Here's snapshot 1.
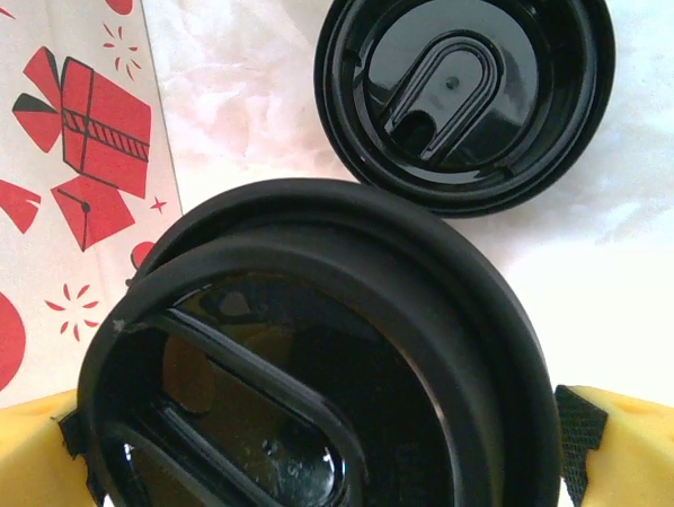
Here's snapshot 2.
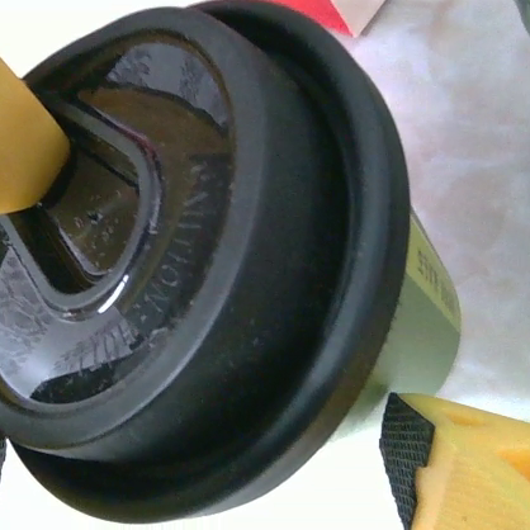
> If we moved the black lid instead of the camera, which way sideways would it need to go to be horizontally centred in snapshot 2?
right
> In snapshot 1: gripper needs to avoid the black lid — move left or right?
left
